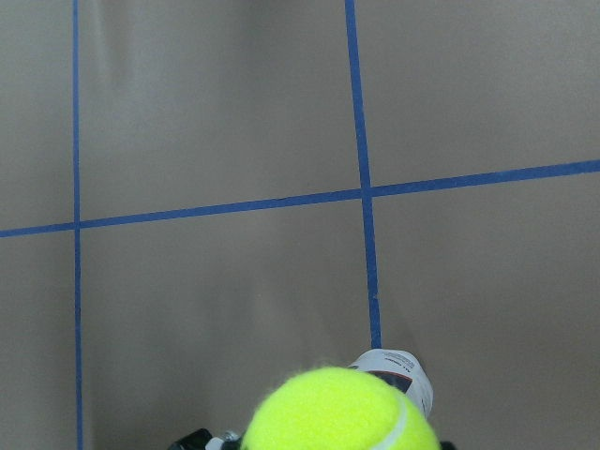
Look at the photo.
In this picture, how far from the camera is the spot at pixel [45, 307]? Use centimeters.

Close to 60.6 centimeters.

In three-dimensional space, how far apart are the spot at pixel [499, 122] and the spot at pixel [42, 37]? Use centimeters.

Roughly 64.3 centimeters.

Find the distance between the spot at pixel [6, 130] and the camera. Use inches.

Roughly 26.0 inches.

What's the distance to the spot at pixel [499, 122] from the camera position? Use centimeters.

That's 39.2 centimeters.

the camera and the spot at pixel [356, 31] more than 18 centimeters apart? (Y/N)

Y

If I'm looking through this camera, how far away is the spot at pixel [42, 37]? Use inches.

Roughly 25.2 inches from the viewpoint.

